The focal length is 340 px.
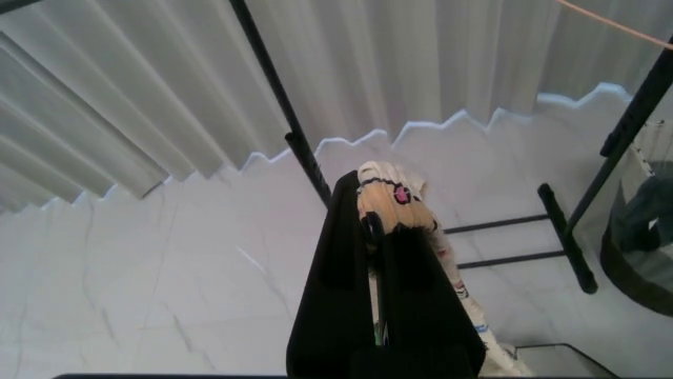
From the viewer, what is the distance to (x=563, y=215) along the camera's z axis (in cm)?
118.1

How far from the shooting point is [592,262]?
1.10 m

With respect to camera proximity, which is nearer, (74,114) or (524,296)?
(524,296)

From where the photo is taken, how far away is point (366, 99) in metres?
1.45

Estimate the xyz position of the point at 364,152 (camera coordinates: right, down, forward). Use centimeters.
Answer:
(13.8, -18.4, 158.2)

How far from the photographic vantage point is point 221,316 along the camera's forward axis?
133.2cm

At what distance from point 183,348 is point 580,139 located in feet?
5.77

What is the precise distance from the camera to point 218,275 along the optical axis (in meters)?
1.44

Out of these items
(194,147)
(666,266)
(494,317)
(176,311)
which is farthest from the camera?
(194,147)

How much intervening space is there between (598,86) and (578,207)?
0.72 meters

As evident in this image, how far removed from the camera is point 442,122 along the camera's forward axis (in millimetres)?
1532

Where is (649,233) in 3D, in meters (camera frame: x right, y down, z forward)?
(0.683, 0.089, 0.733)

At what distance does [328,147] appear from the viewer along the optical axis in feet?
5.41

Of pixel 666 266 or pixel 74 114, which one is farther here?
pixel 74 114

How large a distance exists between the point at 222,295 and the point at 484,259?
40.04 inches

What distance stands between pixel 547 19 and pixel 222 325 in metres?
1.59

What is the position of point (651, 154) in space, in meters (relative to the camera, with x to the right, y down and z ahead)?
(0.849, -0.101, 0.905)

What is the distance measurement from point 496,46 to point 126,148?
5.368 feet

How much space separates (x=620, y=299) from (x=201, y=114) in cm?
163.7

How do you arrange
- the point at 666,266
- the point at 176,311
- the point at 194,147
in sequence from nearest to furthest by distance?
1. the point at 666,266
2. the point at 176,311
3. the point at 194,147

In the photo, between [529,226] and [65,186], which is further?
[65,186]

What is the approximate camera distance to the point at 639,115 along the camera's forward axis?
0.70 m

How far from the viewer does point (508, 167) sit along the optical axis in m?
1.36
